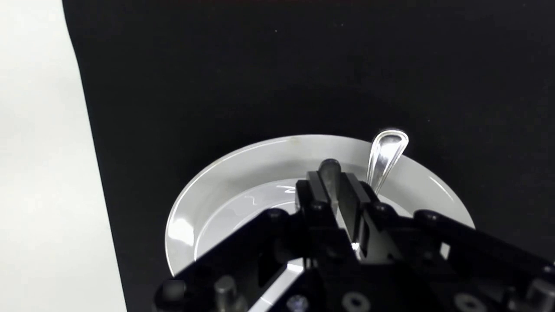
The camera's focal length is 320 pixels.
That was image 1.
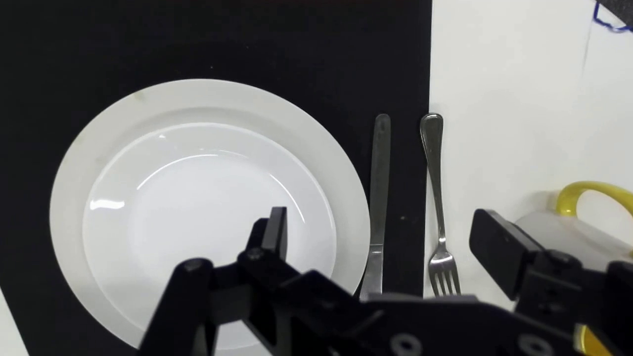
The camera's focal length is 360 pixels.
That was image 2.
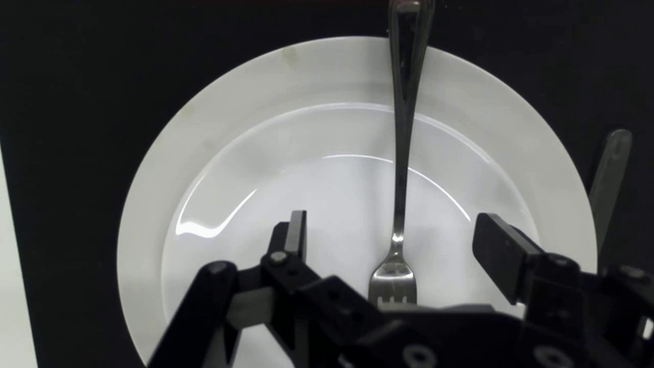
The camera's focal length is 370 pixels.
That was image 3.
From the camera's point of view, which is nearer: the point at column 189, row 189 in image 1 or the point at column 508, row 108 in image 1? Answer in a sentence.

The closer one is the point at column 508, row 108 in image 1.

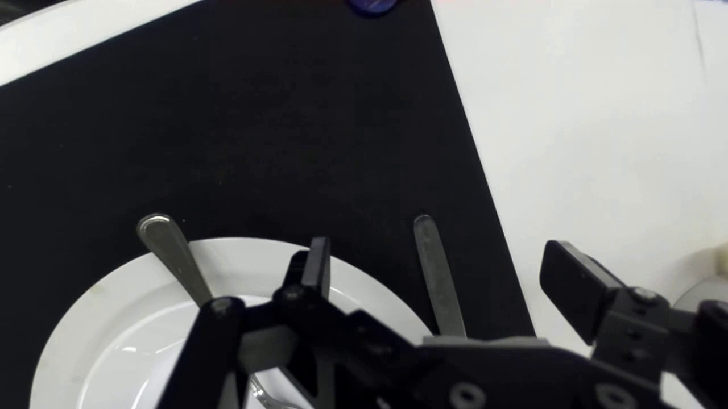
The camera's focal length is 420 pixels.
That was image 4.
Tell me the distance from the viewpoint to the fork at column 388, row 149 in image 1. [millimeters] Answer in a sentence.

It's 186 mm away.

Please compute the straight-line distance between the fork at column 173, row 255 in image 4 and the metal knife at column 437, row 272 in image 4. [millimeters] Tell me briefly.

Looks like 137 mm.

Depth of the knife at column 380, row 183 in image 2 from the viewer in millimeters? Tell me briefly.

Depth: 296 mm.

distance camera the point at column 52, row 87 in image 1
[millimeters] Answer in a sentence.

That's 240 mm.

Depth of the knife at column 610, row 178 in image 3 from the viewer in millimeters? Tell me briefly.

Looks like 199 mm.

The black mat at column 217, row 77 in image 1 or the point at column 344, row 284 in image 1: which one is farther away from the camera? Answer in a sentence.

I think the black mat at column 217, row 77 in image 1.

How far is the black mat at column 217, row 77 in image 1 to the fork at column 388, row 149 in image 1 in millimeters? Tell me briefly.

119 mm

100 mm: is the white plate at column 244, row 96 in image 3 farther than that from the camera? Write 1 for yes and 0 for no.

1

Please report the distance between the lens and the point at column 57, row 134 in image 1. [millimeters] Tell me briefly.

About 258 mm.

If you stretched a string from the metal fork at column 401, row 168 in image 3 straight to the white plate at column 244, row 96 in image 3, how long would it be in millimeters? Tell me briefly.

About 83 mm apart.

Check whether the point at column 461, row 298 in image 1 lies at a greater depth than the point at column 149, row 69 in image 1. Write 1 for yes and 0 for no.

0

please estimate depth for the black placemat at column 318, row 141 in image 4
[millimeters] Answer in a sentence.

It's 219 mm away.

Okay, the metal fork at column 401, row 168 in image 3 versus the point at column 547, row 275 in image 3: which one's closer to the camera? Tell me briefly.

the point at column 547, row 275 in image 3

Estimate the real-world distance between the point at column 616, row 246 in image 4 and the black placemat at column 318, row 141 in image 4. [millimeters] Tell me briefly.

Somewhere around 177 mm.

